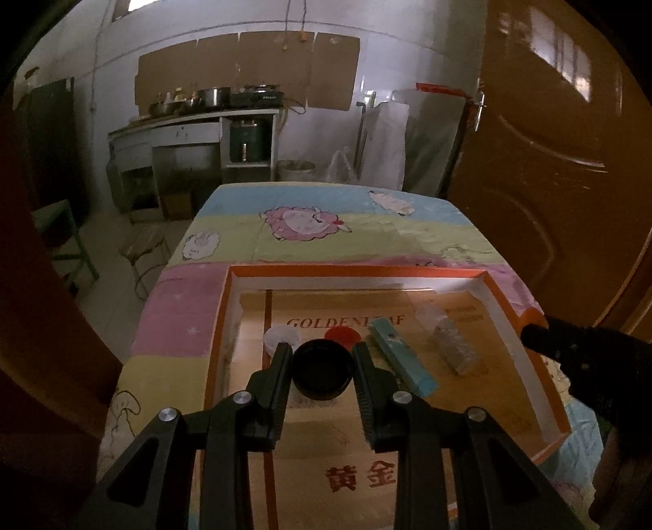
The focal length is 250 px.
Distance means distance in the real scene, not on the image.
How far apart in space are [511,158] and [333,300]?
806 mm

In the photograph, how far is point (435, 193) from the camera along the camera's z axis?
116.0 centimetres

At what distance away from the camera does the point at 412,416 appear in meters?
0.068

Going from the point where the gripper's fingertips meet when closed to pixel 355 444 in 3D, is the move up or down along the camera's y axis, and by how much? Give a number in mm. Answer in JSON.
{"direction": "down", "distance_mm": 76}

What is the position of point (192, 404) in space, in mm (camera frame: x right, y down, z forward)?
(-98, 90, 155)

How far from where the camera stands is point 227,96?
115.4 cm

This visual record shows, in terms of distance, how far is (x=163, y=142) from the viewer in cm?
114.9

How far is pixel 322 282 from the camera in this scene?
25.0 cm

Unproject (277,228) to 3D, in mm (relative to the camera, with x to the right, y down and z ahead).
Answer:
(-64, -80, 347)

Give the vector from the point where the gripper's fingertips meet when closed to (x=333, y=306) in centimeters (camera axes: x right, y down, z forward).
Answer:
(1.0, -1.4, 11.3)

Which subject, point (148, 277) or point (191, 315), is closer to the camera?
point (191, 315)

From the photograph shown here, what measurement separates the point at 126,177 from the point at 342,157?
1.539m

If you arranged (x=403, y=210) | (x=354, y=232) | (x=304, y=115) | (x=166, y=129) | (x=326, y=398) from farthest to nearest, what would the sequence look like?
(x=304, y=115) > (x=166, y=129) > (x=403, y=210) > (x=354, y=232) > (x=326, y=398)

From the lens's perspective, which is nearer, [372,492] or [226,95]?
[372,492]

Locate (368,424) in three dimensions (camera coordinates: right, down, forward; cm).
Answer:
(1.5, 4.7, 7.4)

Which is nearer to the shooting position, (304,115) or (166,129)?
(166,129)

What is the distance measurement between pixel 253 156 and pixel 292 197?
1.245 metres

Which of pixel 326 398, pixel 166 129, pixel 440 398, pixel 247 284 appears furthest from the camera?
pixel 166 129

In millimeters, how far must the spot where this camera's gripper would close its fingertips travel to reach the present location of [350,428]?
75

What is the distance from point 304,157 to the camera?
1781 mm

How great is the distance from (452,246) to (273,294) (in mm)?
297

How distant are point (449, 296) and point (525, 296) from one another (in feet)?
0.565

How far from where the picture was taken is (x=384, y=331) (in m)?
0.207

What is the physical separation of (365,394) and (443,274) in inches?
8.78

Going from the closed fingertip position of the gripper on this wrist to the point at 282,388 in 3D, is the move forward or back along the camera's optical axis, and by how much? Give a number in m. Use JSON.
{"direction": "back", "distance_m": 0.042}

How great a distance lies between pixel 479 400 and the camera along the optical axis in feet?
0.572

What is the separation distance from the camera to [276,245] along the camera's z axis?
1.032ft
